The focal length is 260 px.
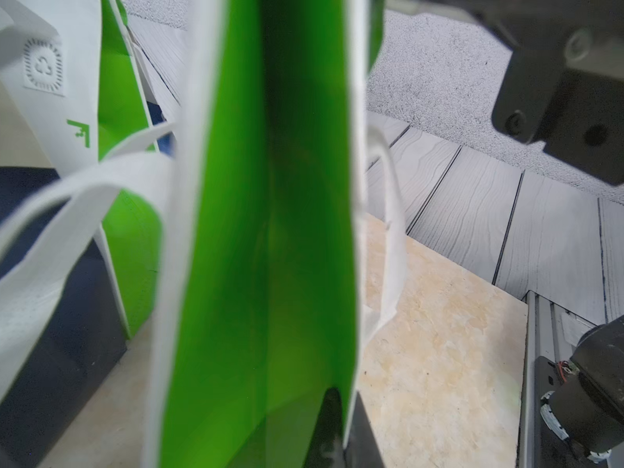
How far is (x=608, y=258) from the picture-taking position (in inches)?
16.85

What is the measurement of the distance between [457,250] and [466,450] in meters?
0.437

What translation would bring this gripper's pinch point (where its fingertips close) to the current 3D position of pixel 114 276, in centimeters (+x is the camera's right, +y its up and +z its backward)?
(-16.8, 2.2, -13.4)

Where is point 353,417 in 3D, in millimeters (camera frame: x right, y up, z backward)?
(12, -50, -74)

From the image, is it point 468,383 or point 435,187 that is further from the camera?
point 435,187

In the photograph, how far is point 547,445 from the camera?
0.253 metres

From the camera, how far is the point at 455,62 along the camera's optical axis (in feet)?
1.675

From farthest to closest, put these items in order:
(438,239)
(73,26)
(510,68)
1. (438,239)
2. (73,26)
3. (510,68)

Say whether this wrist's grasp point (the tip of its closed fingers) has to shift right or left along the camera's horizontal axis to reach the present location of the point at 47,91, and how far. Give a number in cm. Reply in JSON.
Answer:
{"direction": "left", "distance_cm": 16.9}

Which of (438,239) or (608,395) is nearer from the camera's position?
(608,395)

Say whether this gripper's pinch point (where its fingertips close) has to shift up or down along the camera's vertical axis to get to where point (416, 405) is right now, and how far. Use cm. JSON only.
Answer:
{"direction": "down", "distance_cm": 12.6}

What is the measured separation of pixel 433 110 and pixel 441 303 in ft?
1.270

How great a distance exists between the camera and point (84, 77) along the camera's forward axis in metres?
0.179

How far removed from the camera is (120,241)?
0.752 feet

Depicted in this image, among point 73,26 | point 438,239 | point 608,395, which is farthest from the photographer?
point 438,239

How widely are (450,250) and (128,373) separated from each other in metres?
0.628

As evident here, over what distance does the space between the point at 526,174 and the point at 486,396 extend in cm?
40.3

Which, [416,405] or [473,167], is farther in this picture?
[473,167]

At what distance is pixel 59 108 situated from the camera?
18.2 centimetres

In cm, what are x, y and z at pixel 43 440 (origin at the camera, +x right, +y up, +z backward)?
(-17.8, -12.8, -18.4)

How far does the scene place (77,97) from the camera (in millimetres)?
181

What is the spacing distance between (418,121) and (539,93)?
56.0 centimetres

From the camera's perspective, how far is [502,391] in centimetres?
31.2

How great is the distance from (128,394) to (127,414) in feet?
0.052

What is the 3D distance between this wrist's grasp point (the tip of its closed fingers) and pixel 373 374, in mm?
239

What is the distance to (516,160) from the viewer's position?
48.6cm

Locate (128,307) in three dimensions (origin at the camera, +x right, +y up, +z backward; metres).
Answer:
(-0.166, -0.064, -0.251)
